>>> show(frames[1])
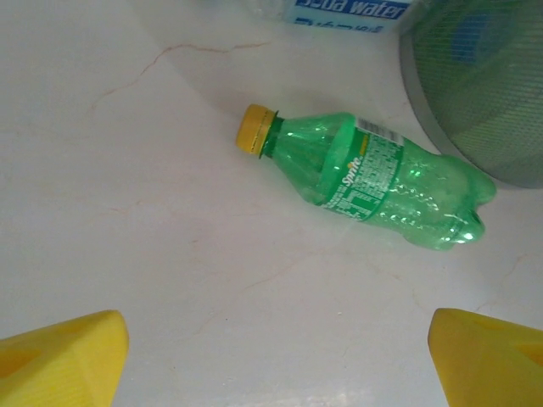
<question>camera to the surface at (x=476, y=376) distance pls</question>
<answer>~7.3 centimetres</answer>
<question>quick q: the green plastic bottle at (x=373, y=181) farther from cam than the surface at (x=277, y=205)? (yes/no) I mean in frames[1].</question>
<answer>No</answer>
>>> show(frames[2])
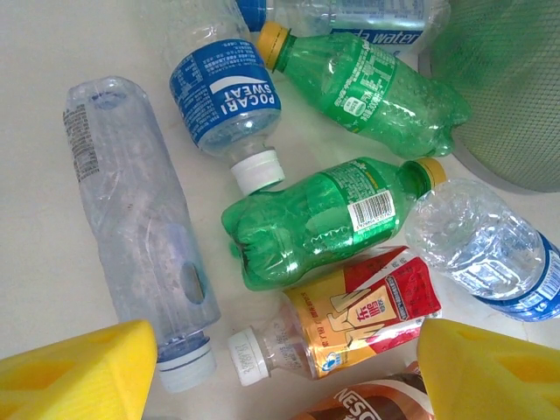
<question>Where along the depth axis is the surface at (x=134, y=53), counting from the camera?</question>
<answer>~24.9 centimetres</answer>
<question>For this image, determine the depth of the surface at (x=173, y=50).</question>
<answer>~20.9 centimetres</answer>
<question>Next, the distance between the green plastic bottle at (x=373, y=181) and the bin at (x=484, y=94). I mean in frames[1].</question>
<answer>~9.7 centimetres</answer>
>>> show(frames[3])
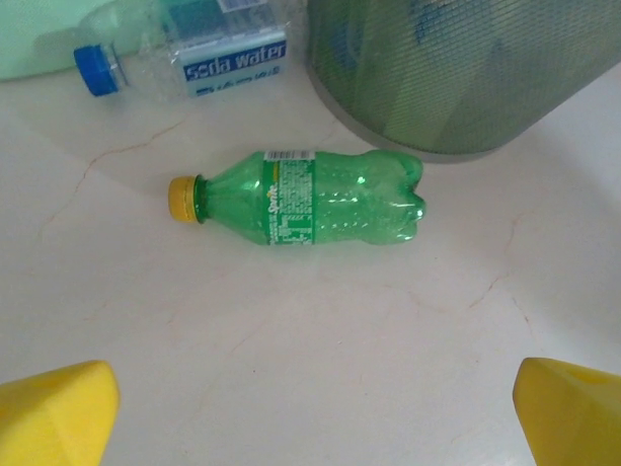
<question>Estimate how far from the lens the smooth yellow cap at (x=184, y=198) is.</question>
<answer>~25.1 centimetres</answer>
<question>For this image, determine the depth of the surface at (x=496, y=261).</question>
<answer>~30.2 centimetres</answer>
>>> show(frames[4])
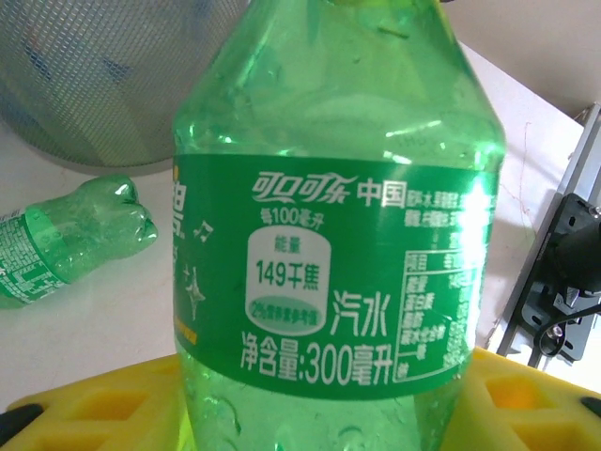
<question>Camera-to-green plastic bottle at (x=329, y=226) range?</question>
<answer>~5.1 centimetres</answer>
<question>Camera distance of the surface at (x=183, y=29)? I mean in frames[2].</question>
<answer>~20.4 centimetres</answer>
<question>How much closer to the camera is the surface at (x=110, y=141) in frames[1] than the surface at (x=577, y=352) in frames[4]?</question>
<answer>13.7 centimetres</answer>
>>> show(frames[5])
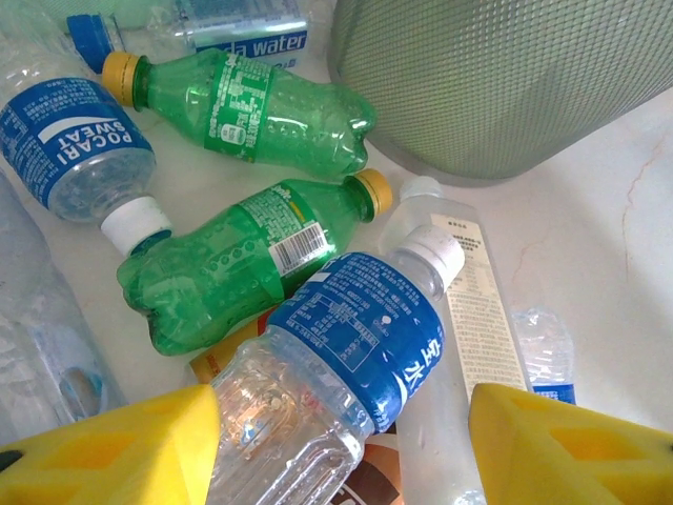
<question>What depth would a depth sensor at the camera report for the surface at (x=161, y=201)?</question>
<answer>~25.9 centimetres</answer>
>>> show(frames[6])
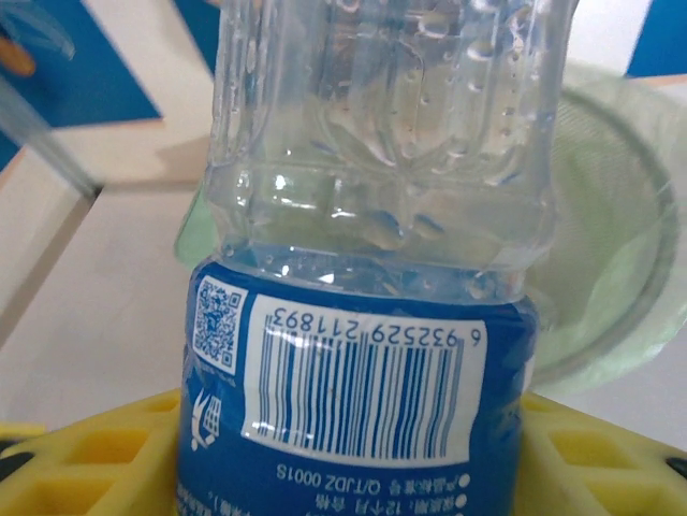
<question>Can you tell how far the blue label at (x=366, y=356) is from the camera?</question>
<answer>~4.0 centimetres</answer>
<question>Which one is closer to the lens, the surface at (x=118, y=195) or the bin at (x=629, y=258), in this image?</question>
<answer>The bin at (x=629, y=258)</answer>
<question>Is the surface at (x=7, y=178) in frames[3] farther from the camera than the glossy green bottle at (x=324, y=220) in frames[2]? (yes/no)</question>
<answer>Yes</answer>
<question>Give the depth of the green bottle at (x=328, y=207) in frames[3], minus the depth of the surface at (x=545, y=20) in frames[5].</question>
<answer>5.7 centimetres</answer>
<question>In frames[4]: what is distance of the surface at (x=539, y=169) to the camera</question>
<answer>~45.3 centimetres</answer>
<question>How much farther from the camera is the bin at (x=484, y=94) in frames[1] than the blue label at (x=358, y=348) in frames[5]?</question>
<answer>6.3 centimetres</answer>
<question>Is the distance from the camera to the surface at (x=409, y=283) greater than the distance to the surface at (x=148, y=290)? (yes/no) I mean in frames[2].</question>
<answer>Yes</answer>
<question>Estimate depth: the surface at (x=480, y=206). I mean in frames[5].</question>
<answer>~32.6 centimetres</answer>
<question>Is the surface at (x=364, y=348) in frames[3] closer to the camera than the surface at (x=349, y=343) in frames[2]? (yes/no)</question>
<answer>No</answer>
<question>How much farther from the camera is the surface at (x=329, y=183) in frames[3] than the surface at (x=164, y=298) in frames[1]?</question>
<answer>3.2 centimetres</answer>
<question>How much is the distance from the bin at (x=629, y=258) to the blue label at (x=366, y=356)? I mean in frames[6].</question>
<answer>~24.2 centimetres</answer>
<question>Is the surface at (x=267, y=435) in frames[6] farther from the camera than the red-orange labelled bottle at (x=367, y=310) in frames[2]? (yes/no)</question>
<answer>No</answer>
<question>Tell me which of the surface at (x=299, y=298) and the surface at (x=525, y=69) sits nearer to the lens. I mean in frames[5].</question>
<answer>The surface at (x=299, y=298)</answer>
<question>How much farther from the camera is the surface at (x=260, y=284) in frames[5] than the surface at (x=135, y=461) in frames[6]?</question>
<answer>14.6 centimetres</answer>
